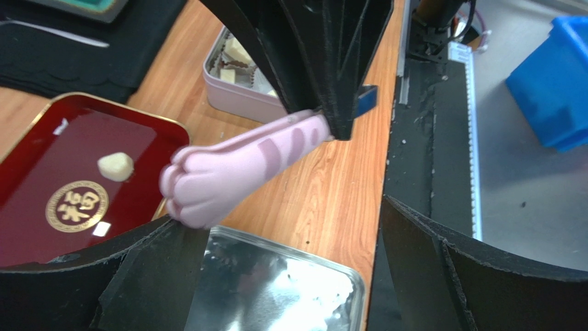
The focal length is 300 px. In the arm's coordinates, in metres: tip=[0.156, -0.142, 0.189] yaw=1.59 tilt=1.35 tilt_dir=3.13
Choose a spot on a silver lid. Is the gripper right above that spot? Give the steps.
Silver lid: pixel (276, 289)
Going straight down, the gripper lands at: (275, 265)
Offset right in the image ≈ 0.003 m
Offset up in the image ≈ -0.024 m
Image right, in the arm's axes = (cos(yaw), sin(yaw)) = (cos(1.59), sin(1.59)) = (-0.019, 1.000)
Image up, in the arm's axes = (-sin(yaw), cos(yaw)) = (-1.000, -0.019)
Move = offset right × image right + offset up × image up = 0.003 × (-0.019, 1.000) + (-0.024) × (-1.000, -0.019) = (0.024, 0.003) m
Goal = tip + move = (0.156, -0.142) + (0.024, 0.003) = (0.180, -0.139) m
Distance to move = √(0.024² + 0.003²) = 0.024 m
Lined up (within 0.02 m)? 0.024 ≥ 0.02, so no
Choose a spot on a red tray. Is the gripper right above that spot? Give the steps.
Red tray: pixel (138, 134)
Going straight down, the gripper lands at: (275, 265)
Offset right in the image ≈ -0.168 m
Offset up in the image ≈ 0.141 m
Image right, in the arm's axes = (cos(yaw), sin(yaw)) = (cos(1.59), sin(1.59)) = (-0.019, 1.000)
Image up, in the arm's axes = (-sin(yaw), cos(yaw)) = (-1.000, -0.019)
Move = offset right × image right + offset up × image up = -0.168 × (-0.019, 1.000) + 0.141 × (-1.000, -0.019) = (-0.138, -0.171) m
Goal = tip + move = (0.156, -0.142) + (-0.138, -0.171) = (0.018, -0.313) m
Distance to move = √((-0.138)² + (-0.171)²) = 0.220 m
Lined up (within 0.02 m)? 0.220 ≥ 0.02, so no
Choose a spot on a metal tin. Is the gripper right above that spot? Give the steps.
Metal tin: pixel (242, 104)
Going straight down, the gripper lands at: (275, 265)
Offset right in the image ≈ -0.050 m
Offset up in the image ≈ 0.182 m
Image right, in the arm's axes = (cos(yaw), sin(yaw)) = (cos(1.59), sin(1.59)) = (-0.019, 1.000)
Image up, in the arm's axes = (-sin(yaw), cos(yaw)) = (-1.000, -0.019)
Move = offset right × image right + offset up × image up = -0.050 × (-0.019, 1.000) + 0.182 × (-1.000, -0.019) = (-0.181, -0.053) m
Goal = tip + move = (0.156, -0.142) + (-0.181, -0.053) = (-0.025, -0.195) m
Distance to move = √((-0.181)² + (-0.053)²) = 0.189 m
Lined up (within 0.02 m)? 0.189 ≥ 0.02, so no
